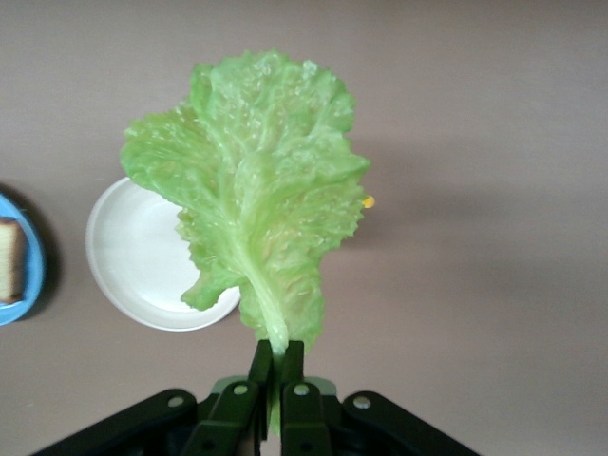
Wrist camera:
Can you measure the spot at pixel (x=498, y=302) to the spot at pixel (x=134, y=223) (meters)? Around 0.445 m, point to point.
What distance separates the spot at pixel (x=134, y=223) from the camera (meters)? That's 0.444 m.
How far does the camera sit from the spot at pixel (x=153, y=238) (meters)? Looks like 0.447 m.
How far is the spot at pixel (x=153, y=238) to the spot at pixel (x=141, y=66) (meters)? Roughly 0.197 m in a straight line.
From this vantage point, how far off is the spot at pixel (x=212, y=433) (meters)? About 0.091 m from the camera.
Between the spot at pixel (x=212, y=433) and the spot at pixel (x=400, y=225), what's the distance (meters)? roughly 0.360 m
